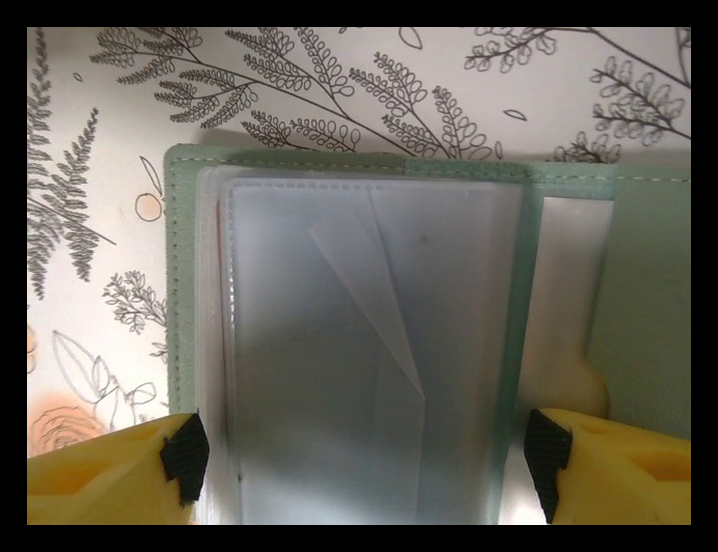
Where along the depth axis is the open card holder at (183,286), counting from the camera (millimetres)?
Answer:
Approx. 112 mm.
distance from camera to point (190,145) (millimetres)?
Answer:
Approx. 106 mm.
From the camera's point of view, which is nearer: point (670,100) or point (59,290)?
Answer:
Point (670,100).
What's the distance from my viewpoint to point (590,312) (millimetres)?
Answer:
Approx. 90 mm.
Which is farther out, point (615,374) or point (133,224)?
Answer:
Point (133,224).
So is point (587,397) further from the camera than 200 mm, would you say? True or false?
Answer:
False.
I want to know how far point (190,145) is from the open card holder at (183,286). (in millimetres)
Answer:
Approx. 38 mm.
